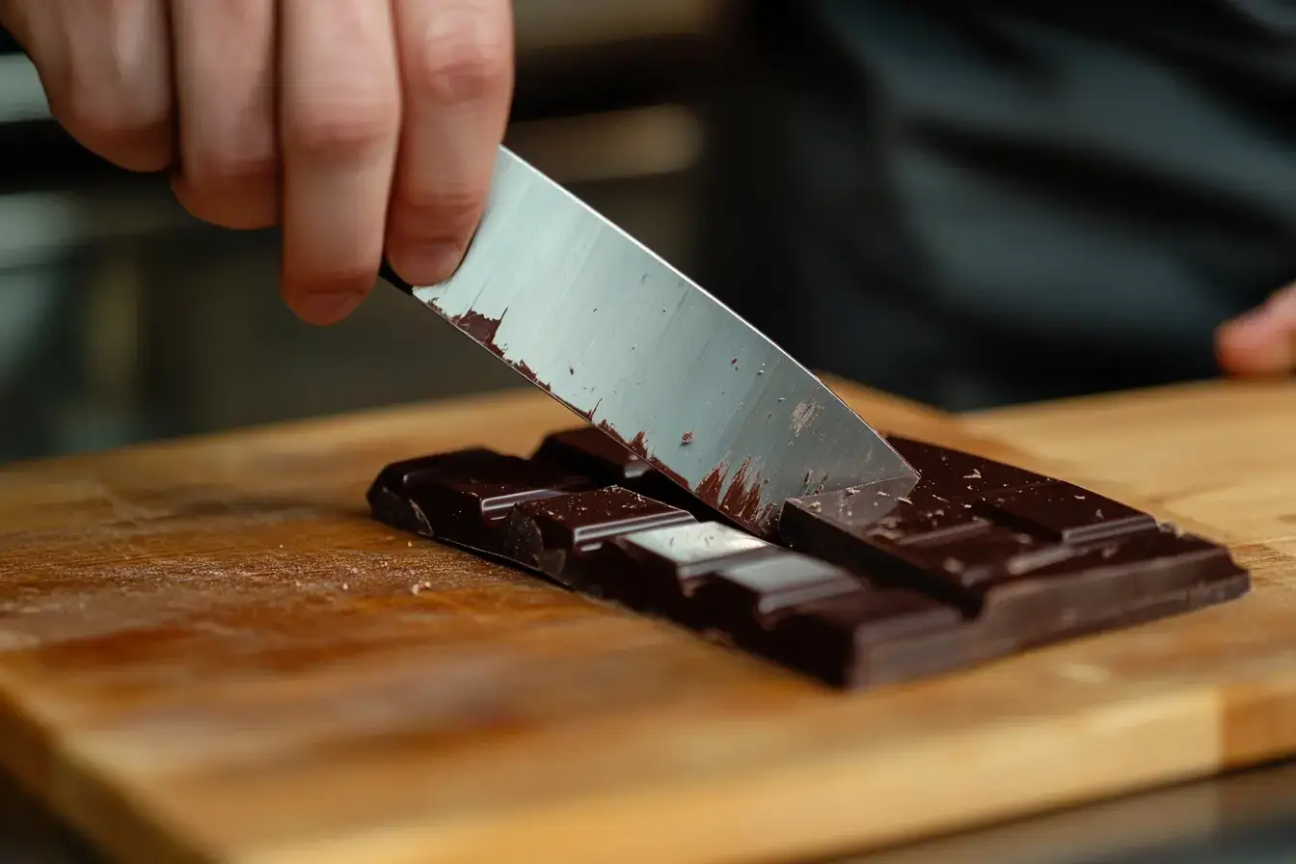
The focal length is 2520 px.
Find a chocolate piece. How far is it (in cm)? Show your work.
Location: (855, 538)
Opposite edges: (376, 512), (1244, 589)
Apparent span = sqrt((1244 - 376)**2 + (589 - 512)**2) = 871 px
Real span ~ 14.5 cm
Distance = focal length * real span / apparent span = 2520 * 14.5 / 871 = 42.0 cm
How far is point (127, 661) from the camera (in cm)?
40.1
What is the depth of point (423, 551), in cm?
45.8
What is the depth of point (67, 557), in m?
0.456
